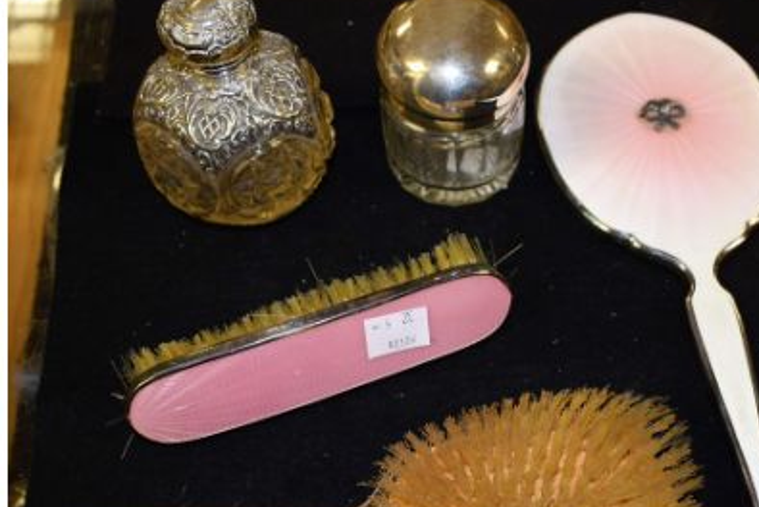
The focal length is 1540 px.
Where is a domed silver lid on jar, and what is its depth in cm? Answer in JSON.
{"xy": [453, 54], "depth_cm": 51.9}
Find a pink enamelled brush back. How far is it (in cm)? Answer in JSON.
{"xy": [316, 344], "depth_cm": 52.8}
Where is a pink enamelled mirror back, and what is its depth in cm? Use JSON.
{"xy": [677, 193], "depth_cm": 58.1}
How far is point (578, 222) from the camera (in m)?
0.60
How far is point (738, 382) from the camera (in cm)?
54.9
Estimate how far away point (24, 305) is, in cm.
59.0
